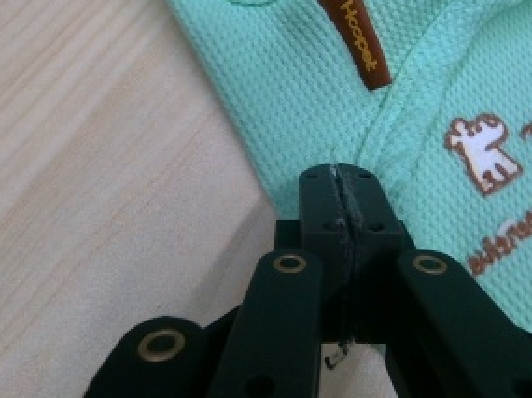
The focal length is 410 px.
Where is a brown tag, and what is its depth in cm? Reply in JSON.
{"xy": [340, 0], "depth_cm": 10.6}
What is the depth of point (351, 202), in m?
0.08
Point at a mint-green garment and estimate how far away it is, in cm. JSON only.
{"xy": [521, 139], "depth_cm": 10.2}
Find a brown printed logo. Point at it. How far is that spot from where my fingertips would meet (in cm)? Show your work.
Where the fingertips would meet: at (335, 197), depth ≈ 11.2 cm
Brown printed logo: at (475, 137), depth ≈ 10.1 cm
Forward = object depth − fingertip depth = 10.1 − 11.2 = -1.1 cm
Right of the fingertips ≈ 3.4 cm
Down from the fingertips ≈ -1.6 cm
Distance = √(forward² + right² + down²) = √((-1.1)² + 3.4² + (-1.6)²) = 3.9 cm
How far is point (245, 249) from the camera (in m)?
0.11
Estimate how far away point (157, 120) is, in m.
0.12
